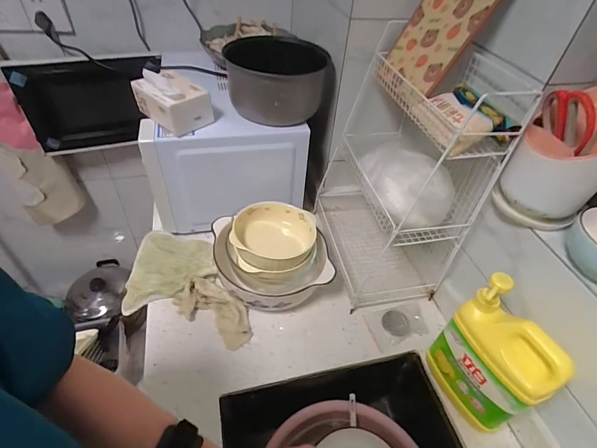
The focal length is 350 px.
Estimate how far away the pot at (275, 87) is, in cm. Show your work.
Edges: (223, 57), (329, 58)
Physical size ≈ 22.0 cm
Size in the image = √((329 − 223)² + (58 − 57)²) = 106 px
Distance from the camera = focal length × physical size ÷ size in the image = 350 × 22.0 ÷ 106 = 72.6 cm
